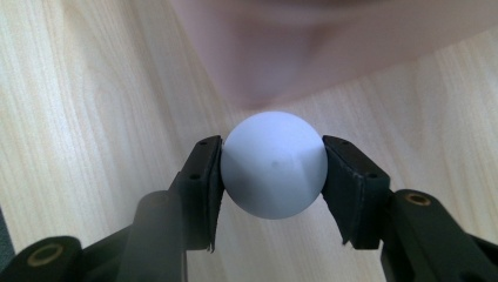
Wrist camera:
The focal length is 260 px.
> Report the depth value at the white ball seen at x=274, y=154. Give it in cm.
9.0 centimeters
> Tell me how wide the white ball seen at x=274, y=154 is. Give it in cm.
3.9 centimeters
